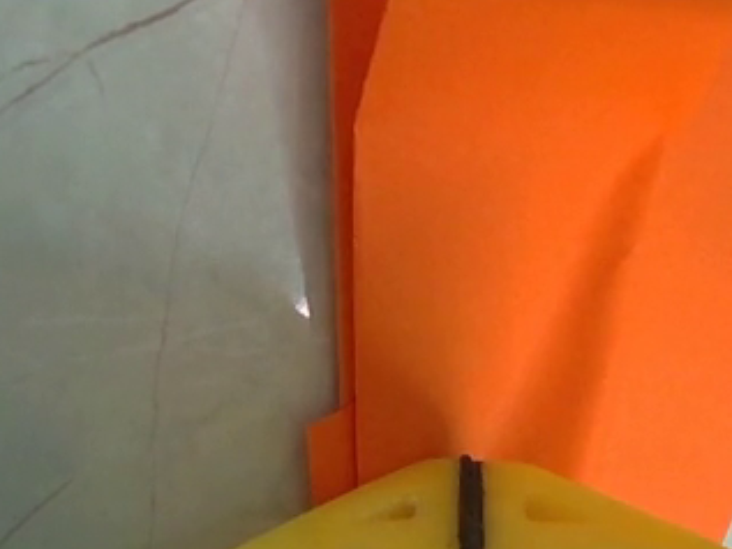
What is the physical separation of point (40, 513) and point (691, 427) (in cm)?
8.1

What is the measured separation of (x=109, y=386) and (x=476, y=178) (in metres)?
0.036

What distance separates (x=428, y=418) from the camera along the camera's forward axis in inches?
3.53

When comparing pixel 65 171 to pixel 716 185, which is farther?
pixel 716 185

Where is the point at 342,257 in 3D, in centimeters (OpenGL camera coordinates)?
(-0.2, 0.2, -8.3)

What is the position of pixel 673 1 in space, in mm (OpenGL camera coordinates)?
(33, 29, -91)

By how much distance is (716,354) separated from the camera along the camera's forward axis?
11.9cm

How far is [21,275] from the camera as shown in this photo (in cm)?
6.8

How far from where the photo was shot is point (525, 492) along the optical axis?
0.084m

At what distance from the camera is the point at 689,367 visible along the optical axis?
0.115 meters

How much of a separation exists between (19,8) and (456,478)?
5.5 cm

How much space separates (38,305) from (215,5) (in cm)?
2.6

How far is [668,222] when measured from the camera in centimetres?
10.6

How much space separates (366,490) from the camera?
8.7cm

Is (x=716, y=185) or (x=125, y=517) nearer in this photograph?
(x=125, y=517)

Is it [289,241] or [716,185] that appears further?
[716,185]

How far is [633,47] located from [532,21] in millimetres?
15

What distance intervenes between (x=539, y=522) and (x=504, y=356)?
1.8 centimetres

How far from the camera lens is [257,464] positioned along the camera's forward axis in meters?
0.084

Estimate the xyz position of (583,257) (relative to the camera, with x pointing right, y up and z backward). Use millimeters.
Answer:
(24, 2, -97)

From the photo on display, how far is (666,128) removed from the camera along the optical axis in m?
0.101
